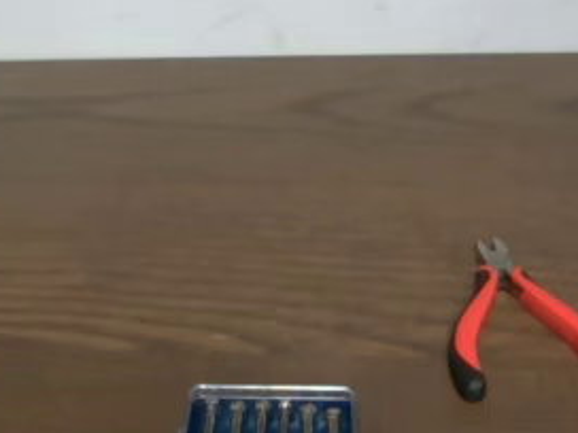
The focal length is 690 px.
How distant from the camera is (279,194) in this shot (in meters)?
0.44

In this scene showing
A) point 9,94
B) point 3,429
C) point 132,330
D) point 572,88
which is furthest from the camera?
point 9,94

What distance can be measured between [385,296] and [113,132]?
0.26 metres

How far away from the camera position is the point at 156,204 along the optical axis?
435 mm

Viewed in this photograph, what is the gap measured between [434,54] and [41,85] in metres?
0.34

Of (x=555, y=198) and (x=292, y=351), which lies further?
(x=555, y=198)

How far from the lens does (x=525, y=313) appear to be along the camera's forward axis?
1.122ft

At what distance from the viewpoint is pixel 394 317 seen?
1.129ft

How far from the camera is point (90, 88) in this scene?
0.58 m

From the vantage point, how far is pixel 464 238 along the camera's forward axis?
39.2 cm

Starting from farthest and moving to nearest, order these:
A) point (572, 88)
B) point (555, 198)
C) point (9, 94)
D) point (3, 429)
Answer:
point (9, 94) → point (572, 88) → point (555, 198) → point (3, 429)

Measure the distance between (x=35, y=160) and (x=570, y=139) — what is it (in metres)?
0.38

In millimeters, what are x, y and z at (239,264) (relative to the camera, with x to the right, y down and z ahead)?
(-28, 26, 384)

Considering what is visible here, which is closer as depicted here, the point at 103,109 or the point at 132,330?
the point at 132,330

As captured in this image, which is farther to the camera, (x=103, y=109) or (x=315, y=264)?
(x=103, y=109)

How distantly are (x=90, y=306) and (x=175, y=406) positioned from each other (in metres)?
0.08

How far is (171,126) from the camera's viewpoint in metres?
0.52

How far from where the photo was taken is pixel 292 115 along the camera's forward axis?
52.3 centimetres

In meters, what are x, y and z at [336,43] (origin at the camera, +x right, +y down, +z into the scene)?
(0.042, -0.153, 0.603)

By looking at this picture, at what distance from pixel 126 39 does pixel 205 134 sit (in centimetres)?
17.4

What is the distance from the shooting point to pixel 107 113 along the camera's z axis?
0.54m

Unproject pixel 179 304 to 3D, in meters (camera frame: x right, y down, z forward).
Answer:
(-0.057, 0.045, 0.359)

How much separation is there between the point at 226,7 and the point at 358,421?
409 mm
